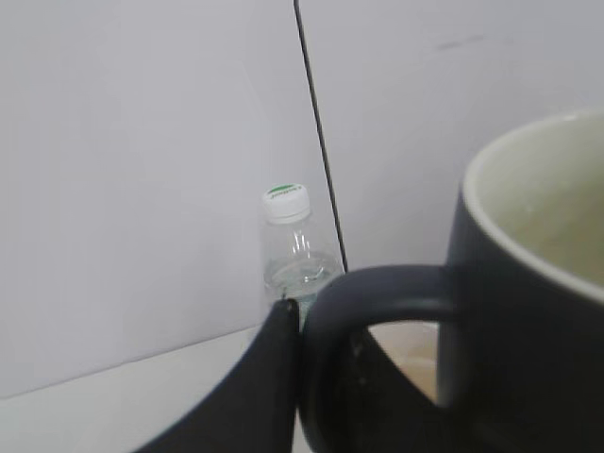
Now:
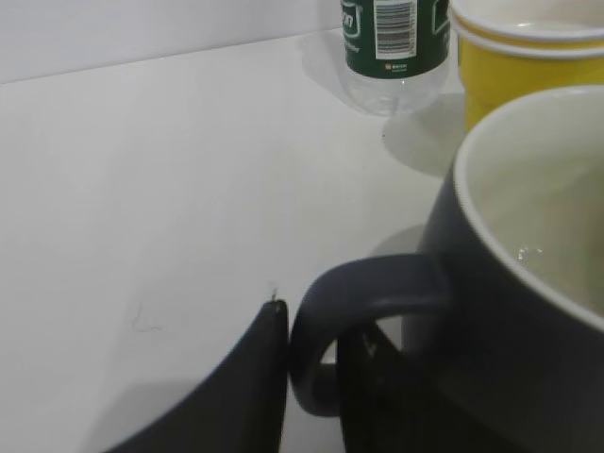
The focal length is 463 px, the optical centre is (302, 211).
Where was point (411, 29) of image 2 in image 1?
hidden
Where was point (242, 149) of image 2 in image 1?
out of view
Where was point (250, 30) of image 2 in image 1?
[210, 331]
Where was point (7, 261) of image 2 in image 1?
out of view
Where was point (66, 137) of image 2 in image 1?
out of view
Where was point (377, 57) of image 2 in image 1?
hidden
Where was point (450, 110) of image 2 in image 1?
hidden
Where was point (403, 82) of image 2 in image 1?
hidden
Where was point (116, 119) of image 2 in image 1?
[104, 436]
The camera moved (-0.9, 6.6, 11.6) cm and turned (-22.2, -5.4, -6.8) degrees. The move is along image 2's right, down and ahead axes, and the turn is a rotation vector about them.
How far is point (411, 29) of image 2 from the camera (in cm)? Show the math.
Same point in image 1: hidden, so can't triangulate
Depth ≈ 23.5 cm
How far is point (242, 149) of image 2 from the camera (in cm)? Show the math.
Same point in image 1: out of view, so can't triangulate
Depth ≈ 26.7 cm
